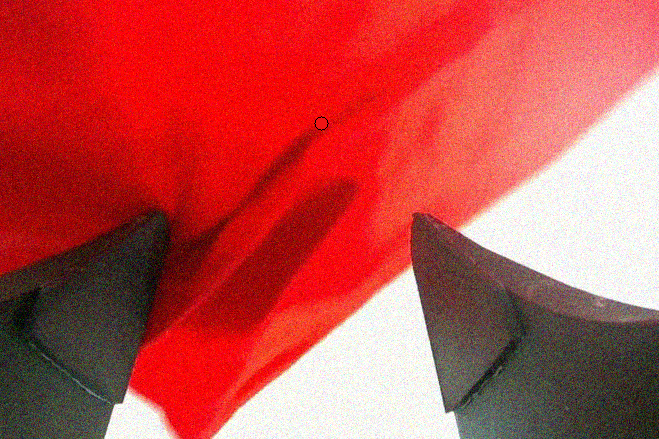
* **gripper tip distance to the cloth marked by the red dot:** 3.5 centimeters
